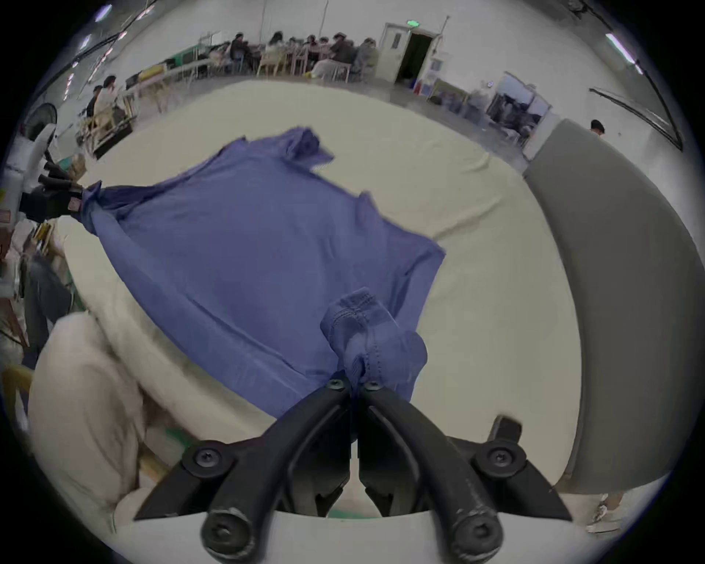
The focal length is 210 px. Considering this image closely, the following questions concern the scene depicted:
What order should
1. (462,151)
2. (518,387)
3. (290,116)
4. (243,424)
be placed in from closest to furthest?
(243,424) → (518,387) → (290,116) → (462,151)

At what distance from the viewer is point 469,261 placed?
358 millimetres

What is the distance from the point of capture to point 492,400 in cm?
23.6

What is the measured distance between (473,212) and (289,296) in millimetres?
473

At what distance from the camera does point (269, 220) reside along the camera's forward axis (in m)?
0.229

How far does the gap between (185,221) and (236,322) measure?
0.198 meters

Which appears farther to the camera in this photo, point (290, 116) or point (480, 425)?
point (290, 116)

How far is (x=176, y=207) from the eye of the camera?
284 mm

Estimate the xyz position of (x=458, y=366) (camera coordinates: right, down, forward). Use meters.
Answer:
(0.149, 0.119, 0.255)

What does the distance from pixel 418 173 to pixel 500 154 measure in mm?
4544

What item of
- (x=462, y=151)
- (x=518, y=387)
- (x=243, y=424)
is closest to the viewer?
(x=243, y=424)

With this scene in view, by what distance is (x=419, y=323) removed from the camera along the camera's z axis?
277mm

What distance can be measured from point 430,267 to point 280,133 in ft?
1.757

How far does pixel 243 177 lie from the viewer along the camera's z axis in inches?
10.57

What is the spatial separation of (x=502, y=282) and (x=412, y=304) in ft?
0.780

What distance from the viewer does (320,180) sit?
1.217 ft

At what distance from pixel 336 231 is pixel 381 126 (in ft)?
2.075

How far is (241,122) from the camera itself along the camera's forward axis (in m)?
0.485

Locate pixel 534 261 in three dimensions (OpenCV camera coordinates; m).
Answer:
(0.497, -0.055, 0.426)

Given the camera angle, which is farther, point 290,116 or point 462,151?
point 462,151

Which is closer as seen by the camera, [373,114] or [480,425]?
[480,425]

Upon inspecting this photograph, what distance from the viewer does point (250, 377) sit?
0.194 meters

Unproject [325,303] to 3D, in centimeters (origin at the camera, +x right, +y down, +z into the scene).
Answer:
(-3.4, 2.6, 25.5)
